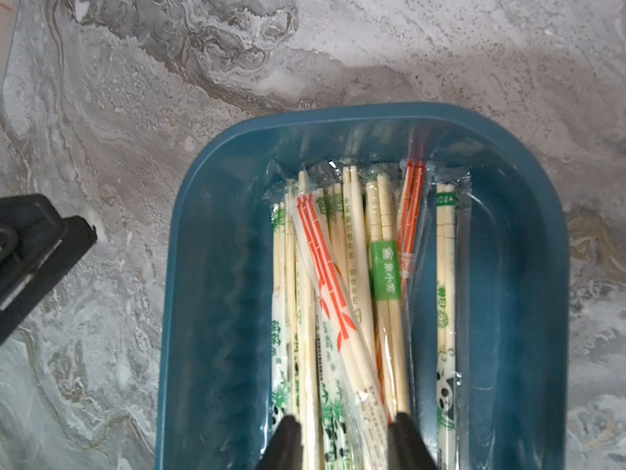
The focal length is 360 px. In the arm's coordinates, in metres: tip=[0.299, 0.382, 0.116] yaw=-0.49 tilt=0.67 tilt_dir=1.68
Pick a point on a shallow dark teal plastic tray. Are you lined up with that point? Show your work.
Shallow dark teal plastic tray: at (212, 426)
Where the gripper would land if lowered straight down: (426, 353)
Gap right in the picture ≈ -0.114 m
Gap up in the picture ≈ -0.044 m
Picture right, in the arm's axes = (cos(yaw), sin(yaw)) = (cos(-0.49), sin(-0.49)) = (0.882, -0.471)
Picture up, in the arm's axes = (-sin(yaw), cos(yaw)) = (0.471, 0.882)
Move = gap right × picture right + gap up × picture up = -0.114 × (0.882, -0.471) + (-0.044) × (0.471, 0.882) = (-0.121, 0.015) m
New position = tip + move = (0.299, 0.382) + (-0.121, 0.015) = (0.178, 0.397) m
Length of the move = √((-0.121)² + 0.015²) = 0.122 m
Lined up (within 0.02 m)? 0.122 ≥ 0.02, so no
